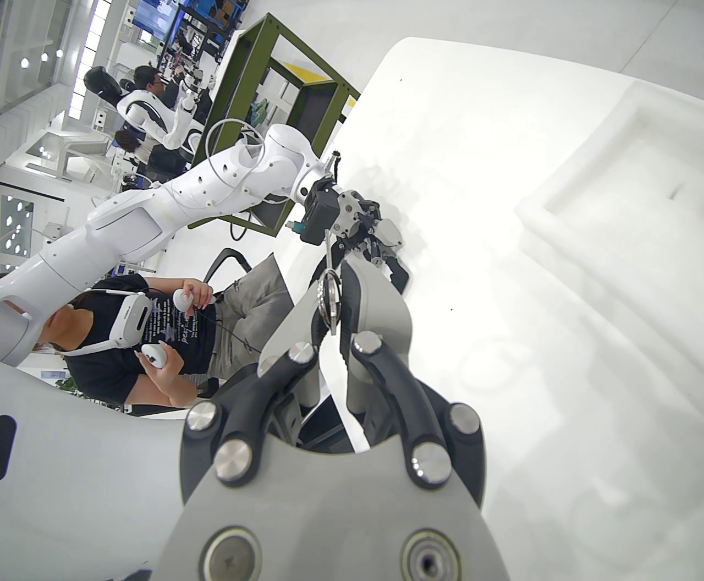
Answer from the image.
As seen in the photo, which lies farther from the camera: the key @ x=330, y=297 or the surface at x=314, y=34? the surface at x=314, y=34
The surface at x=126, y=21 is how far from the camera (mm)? 3439 millimetres
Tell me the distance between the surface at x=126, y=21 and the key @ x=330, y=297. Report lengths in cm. 605.3 centimetres
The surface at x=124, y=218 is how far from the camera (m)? 0.428 metres
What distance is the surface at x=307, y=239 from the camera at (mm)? 366 millimetres
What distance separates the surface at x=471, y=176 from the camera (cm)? 36.9 centimetres
